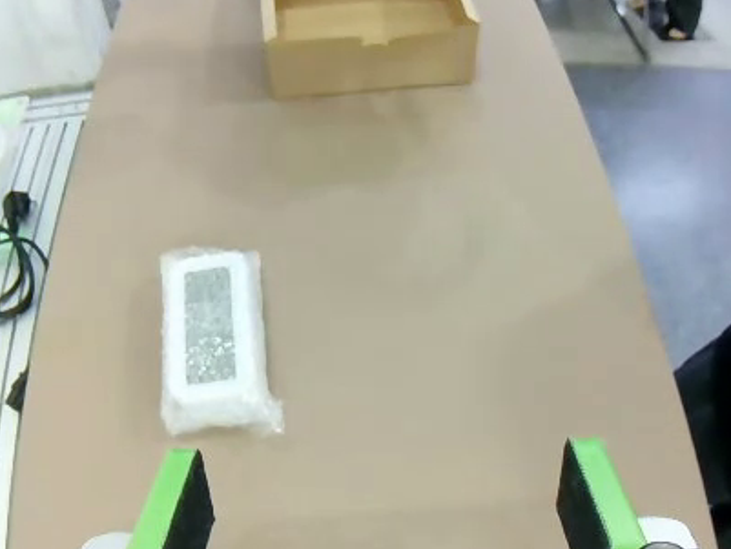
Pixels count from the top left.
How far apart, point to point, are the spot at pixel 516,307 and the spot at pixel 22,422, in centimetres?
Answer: 46.9cm
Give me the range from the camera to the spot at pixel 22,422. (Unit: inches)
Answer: 21.4in
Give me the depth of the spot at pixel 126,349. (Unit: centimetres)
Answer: 58.5cm
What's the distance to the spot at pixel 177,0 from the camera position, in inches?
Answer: 34.9in
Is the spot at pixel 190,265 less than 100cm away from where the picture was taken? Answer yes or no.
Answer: yes
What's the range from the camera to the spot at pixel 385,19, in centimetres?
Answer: 84.6cm
